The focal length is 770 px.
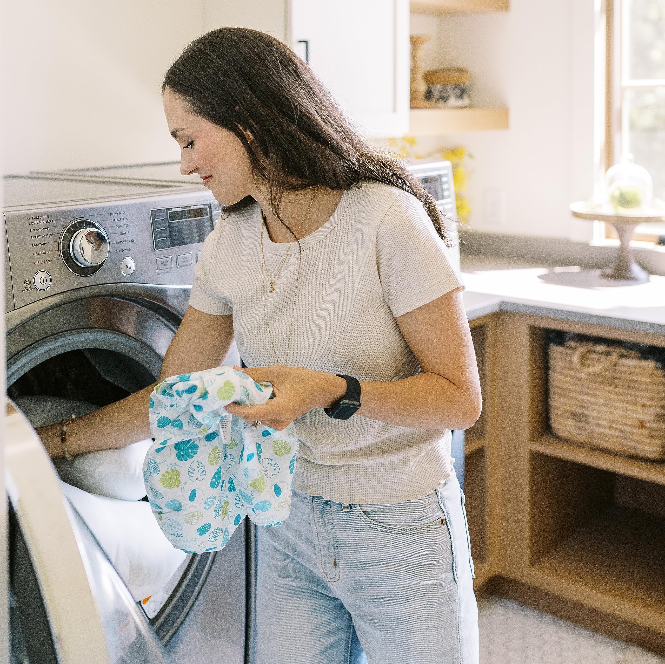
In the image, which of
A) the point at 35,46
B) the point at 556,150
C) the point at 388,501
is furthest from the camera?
the point at 556,150

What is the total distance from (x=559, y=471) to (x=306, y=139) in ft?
5.06

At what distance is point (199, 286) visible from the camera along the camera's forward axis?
3.70 ft

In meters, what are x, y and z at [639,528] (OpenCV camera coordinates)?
(0.92, 0.59, 2.31)

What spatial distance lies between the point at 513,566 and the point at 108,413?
1.44m

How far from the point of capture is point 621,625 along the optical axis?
6.67 feet

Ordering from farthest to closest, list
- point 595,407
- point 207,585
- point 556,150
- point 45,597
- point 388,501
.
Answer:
point 556,150
point 595,407
point 207,585
point 388,501
point 45,597

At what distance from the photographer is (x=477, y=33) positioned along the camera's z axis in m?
2.60

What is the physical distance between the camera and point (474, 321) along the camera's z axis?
6.48ft

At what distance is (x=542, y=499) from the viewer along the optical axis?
2.15m

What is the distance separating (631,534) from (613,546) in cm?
10

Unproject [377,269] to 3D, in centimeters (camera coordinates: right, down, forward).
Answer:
(6, -8, 99)

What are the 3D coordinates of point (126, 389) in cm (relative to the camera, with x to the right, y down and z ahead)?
(-34, 10, 129)

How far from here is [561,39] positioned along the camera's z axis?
7.91ft

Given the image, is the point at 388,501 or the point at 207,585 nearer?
the point at 388,501

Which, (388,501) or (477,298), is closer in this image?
(388,501)

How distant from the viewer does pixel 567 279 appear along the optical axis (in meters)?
2.23

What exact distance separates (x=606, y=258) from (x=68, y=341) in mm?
1846

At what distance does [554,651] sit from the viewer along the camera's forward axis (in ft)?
6.55

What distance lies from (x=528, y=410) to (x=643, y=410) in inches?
11.3

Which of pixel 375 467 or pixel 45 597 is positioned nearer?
pixel 45 597

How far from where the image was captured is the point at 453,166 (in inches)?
107

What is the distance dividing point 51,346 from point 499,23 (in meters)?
2.05
